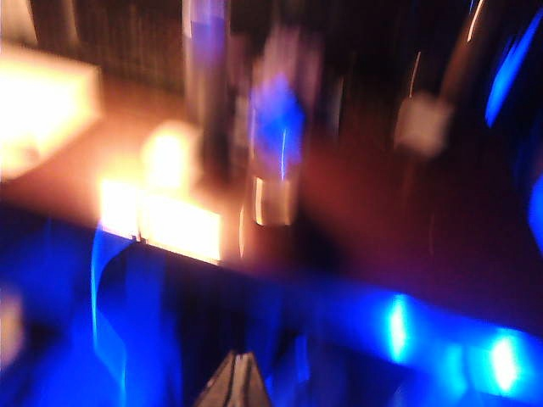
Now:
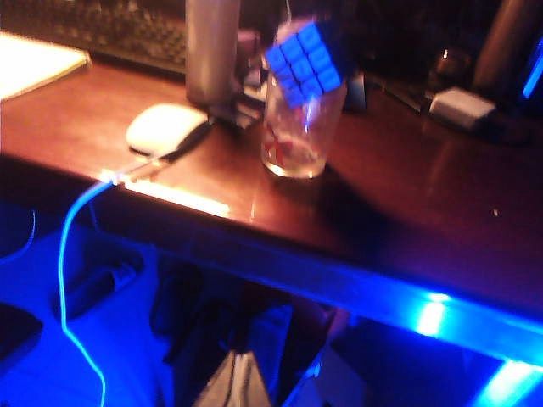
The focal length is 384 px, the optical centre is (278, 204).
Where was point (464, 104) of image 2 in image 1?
[424, 128]
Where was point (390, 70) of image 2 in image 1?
[367, 88]
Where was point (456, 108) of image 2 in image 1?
[416, 131]
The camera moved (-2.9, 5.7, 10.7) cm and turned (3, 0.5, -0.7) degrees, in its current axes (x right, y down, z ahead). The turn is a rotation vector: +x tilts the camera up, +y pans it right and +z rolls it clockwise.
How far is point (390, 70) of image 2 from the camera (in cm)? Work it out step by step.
In image 1: (367, 88)
Lens distortion: small
Without the rotation = (367, 88) rotated by (-3, -0.5, 0.7) degrees = (364, 111)
Disparity in y = 111 − 70 = 41 px
Pixels from centre = 111 − 204 = -93 px
Depth = (focal length × move down − pixels from centre × move ahead) / disparity = (384 × 5.7 − (-93) × 10.7) / 41 = (2188.8 − (-995.1)) / 41 = 3183.9 / 41 = 77.7 cm
